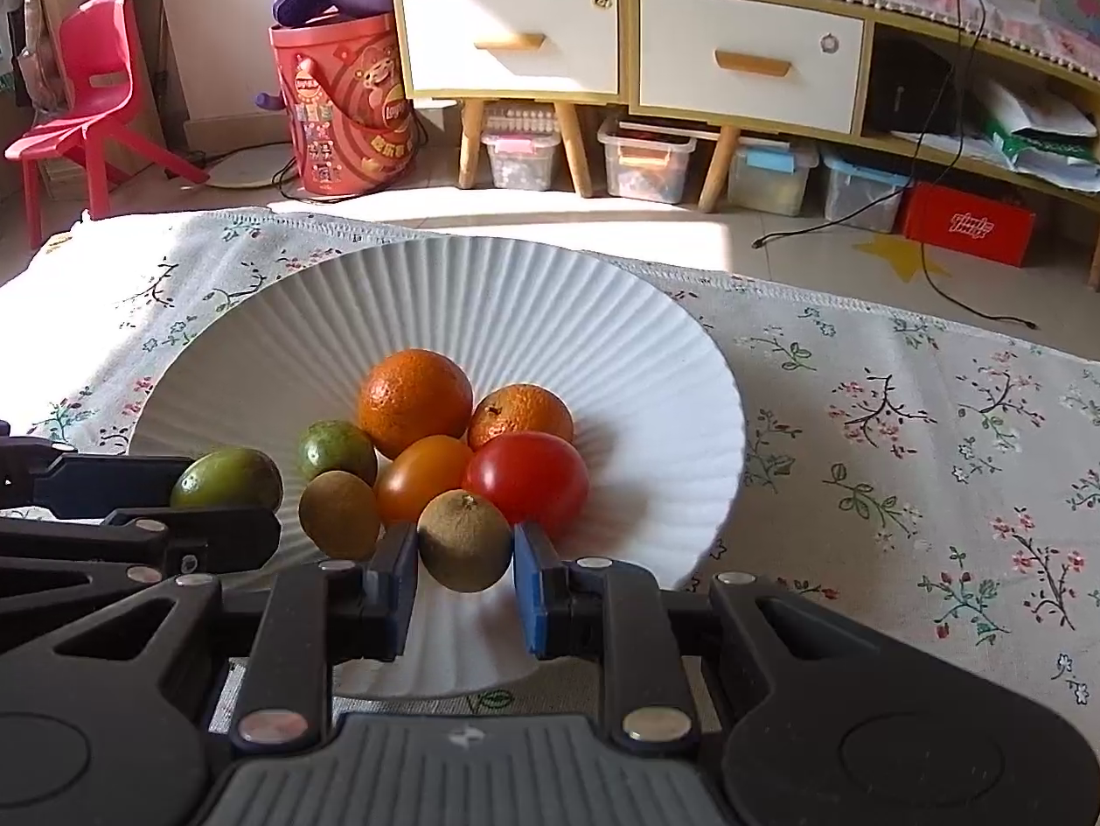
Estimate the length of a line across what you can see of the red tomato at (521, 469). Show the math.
Physical size ≈ 3.3 cm
Opposite edges: (487, 443), (578, 513)
Size in pixels = sqrt((578 - 487)^2 + (513 - 443)^2) = 115 px
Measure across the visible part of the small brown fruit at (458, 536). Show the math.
Physical size ≈ 2.1 cm
Opposite edges: (427, 505), (499, 578)
Size in pixels = sqrt((499 - 427)^2 + (578 - 505)^2) = 103 px
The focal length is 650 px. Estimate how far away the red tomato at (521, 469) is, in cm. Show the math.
Depth = focal length * physical size / size in pixels = 650 * 3.3 / 115 = 18.7 cm
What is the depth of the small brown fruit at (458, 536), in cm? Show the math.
Depth = focal length * physical size / size in pixels = 650 * 2.1 / 103 = 13.3 cm
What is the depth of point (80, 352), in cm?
32.1
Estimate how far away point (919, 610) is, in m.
0.175
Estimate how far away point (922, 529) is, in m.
0.200
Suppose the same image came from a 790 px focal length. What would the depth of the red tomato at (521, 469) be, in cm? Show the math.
Depth = focal length * physical size / size in pixels = 790 * 3.3 / 115 = 22.7 cm
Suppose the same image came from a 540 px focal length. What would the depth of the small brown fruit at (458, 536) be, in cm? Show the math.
Depth = focal length * physical size / size in pixels = 540 * 2.1 / 103 = 11.0 cm
